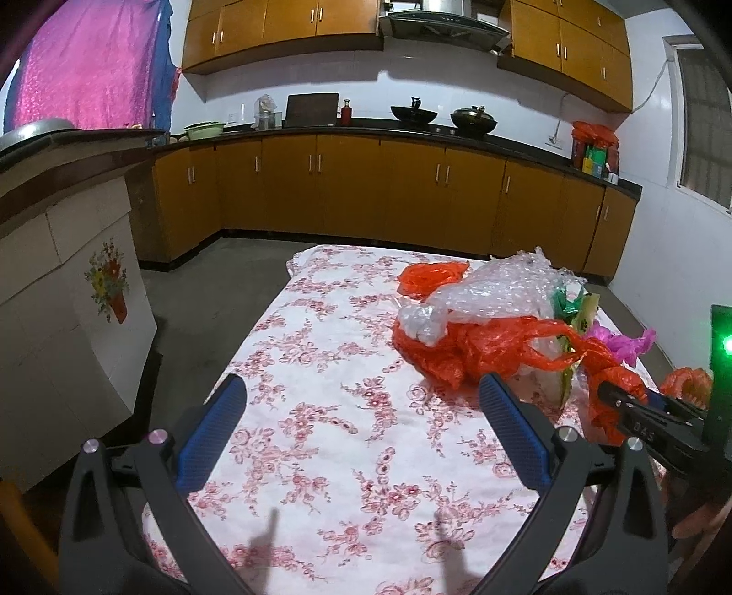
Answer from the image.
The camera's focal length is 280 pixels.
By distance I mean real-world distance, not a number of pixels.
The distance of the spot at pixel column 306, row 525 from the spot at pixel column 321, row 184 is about 1.70m.
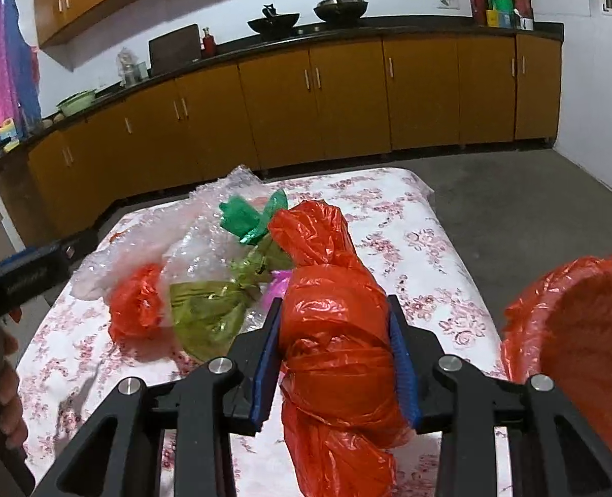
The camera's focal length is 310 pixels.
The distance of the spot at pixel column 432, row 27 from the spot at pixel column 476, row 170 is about 0.80m.
